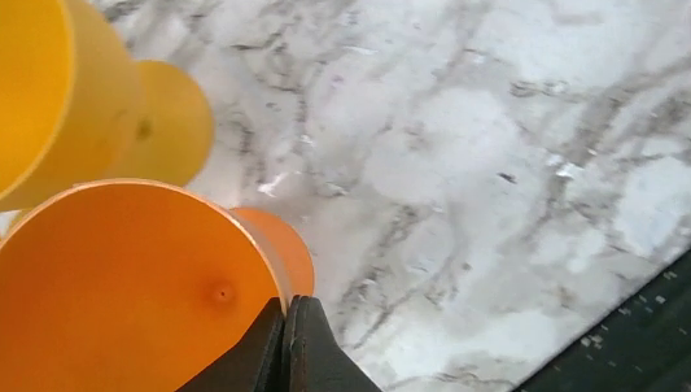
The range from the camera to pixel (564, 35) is 30.9 centimeters.
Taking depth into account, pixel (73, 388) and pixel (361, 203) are 18.8 centimeters apart.
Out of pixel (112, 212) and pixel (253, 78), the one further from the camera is pixel (253, 78).
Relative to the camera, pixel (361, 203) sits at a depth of 31.3 centimeters.
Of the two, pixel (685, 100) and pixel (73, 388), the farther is pixel (685, 100).
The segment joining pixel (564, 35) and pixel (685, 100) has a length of 7.2 centimeters.
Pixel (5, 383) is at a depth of 13.6 centimeters.
